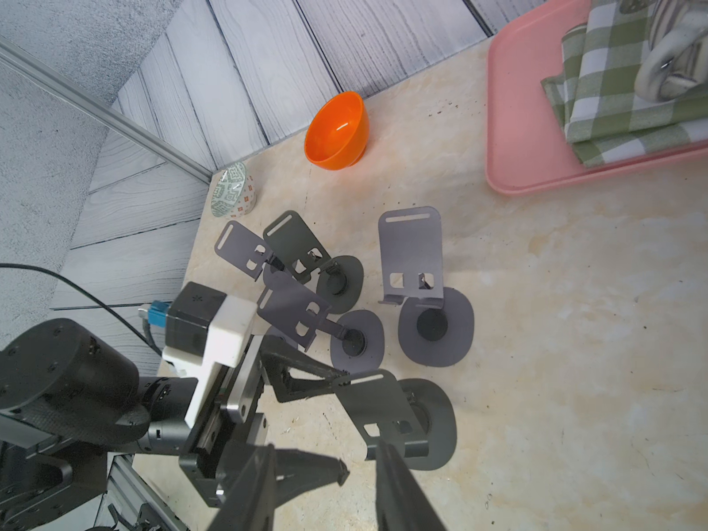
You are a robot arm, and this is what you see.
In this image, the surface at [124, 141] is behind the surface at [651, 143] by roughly 41.3 centimeters.
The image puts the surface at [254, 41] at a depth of 48.6 centimeters.
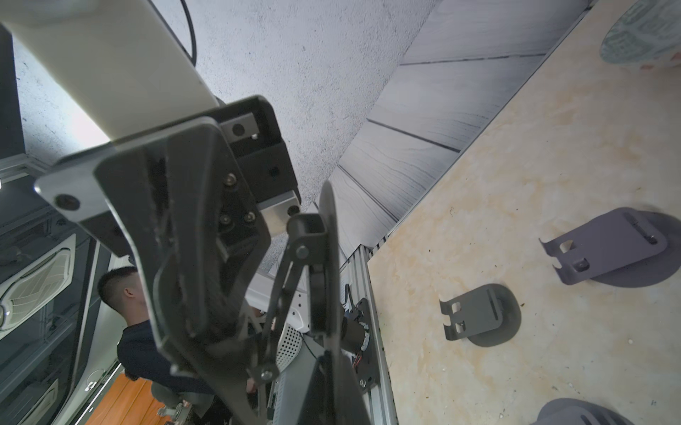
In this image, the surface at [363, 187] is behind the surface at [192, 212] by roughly 57.6 centimeters.
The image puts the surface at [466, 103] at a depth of 55.8 centimeters.
